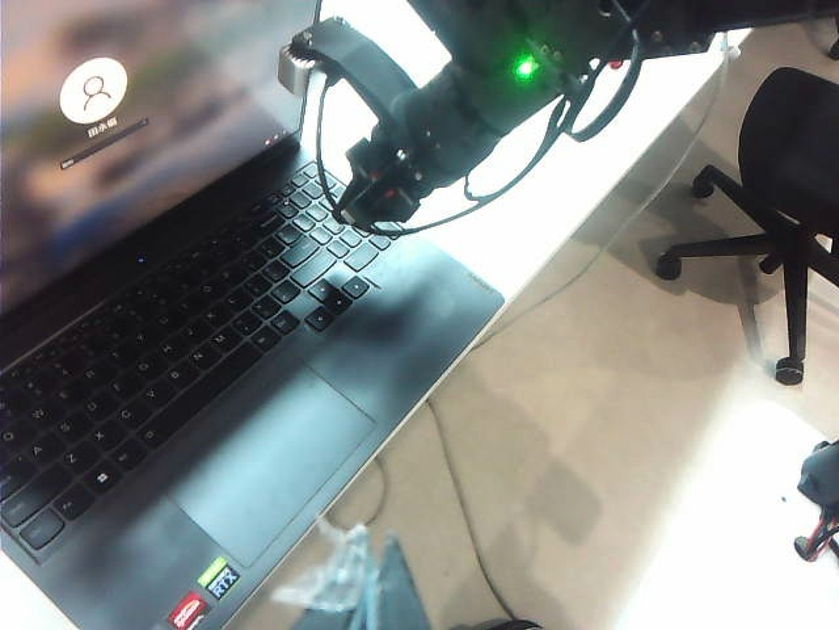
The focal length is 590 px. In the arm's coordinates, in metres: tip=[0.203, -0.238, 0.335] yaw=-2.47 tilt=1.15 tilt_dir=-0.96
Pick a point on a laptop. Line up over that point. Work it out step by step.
Laptop: pixel (216, 348)
Where the gripper would land: below the image
Offset right in the image ~ -0.104 m
Offset up in the image ~ 0.204 m
Image right, in the arm's axes = (cos(yaw), sin(yaw)) = (cos(-2.47), sin(-2.47)) = (-0.783, -0.622)
Image up, in the arm's axes = (-sin(yaw), cos(yaw)) = (0.622, -0.783)
Move = offset right * image right + offset up * image up = -0.104 * (-0.783, -0.622) + 0.204 * (0.622, -0.783) = (0.208, -0.095) m
New position = tip + move = (0.203, -0.238) + (0.208, -0.095) = (0.411, -0.333) m
Distance to move = sqrt(0.208**2 + (-0.095)**2) = 0.229 m
Already lined up (within 0.02 m)? 0.229 >= 0.02, so no
